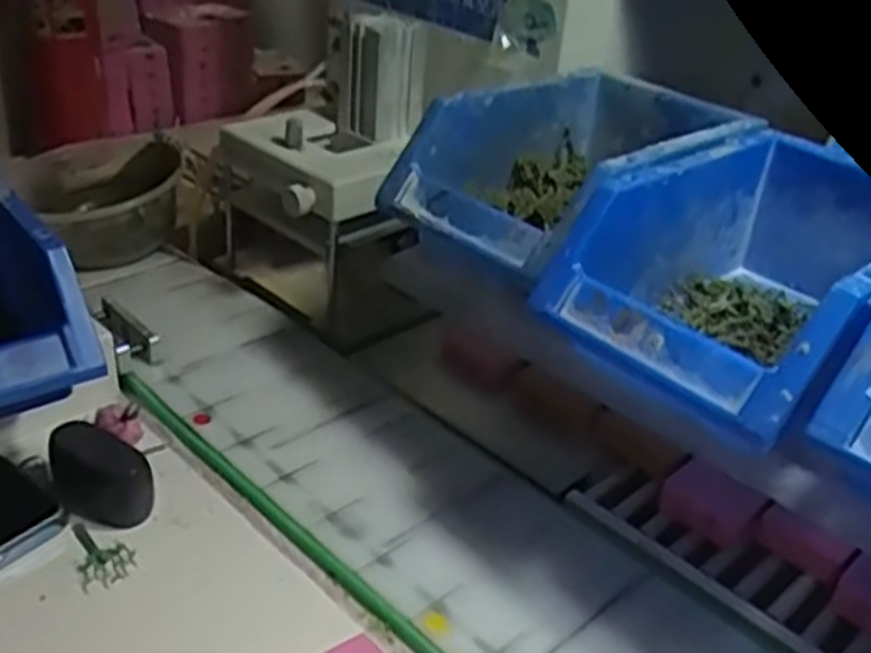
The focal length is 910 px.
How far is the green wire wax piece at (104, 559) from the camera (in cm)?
44.0
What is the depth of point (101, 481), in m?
0.45
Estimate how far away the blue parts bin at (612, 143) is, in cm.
49.2
